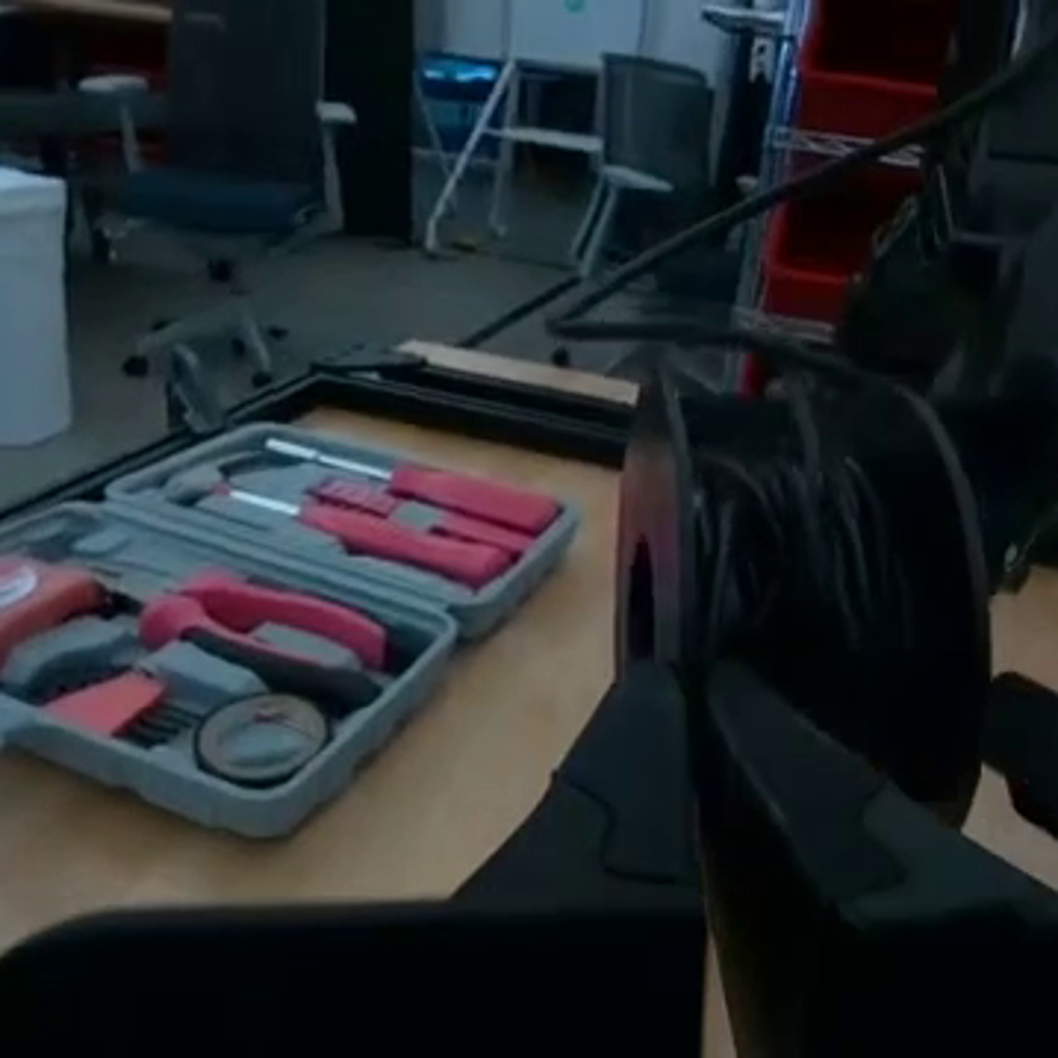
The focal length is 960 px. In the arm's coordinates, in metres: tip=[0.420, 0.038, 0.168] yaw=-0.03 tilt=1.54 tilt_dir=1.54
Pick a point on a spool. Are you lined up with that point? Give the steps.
Spool: pixel (894, 705)
Where the gripper would land, going straight down: below the picture
Gap right in the picture ≈ 0.028 m
Gap up in the picture ≈ 0.012 m
Picture right, in the arm's axes = (cos(yaw), sin(yaw)) = (cos(-0.03), sin(-0.03)) = (1.000, -0.030)
Picture up, in the arm's axes = (-sin(yaw), cos(yaw)) = (0.030, 1.000)
Move = gap right * picture right + gap up * picture up = 0.028 * (1.000, -0.030) + 0.012 * (0.030, 1.000) = (0.028, 0.011) m
Target = tip + move = (0.420, 0.038) + (0.028, 0.011) = (0.448, 0.049) m
Distance to move = sqrt(0.028^2 + 0.011^2) = 0.030 m
Lined up (within 0.02 m)? 0.030 >= 0.02, so no
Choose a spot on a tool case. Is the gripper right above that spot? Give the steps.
Tool case: pixel (154, 546)
Where the gripper would land, going straight down: below the picture
Gap right in the picture ≈ -0.189 m
Gap up in the picture ≈ 0.279 m
Picture right, in the arm's axes = (cos(yaw), sin(yaw)) = (cos(-0.03), sin(-0.03)) = (1.000, -0.030)
Picture up, in the arm's axes = (-sin(yaw), cos(yaw)) = (0.030, 1.000)
Move = gap right * picture right + gap up * picture up = -0.189 * (1.000, -0.030) + 0.279 * (0.030, 1.000) = (-0.181, 0.285) m
Target = tip + move = (0.420, 0.038) + (-0.181, 0.285) = (0.239, 0.323) m
Distance to move = sqrt((-0.181)^2 + 0.285^2) = 0.338 m
Lined up (within 0.02 m)? 0.338 >= 0.02, so no
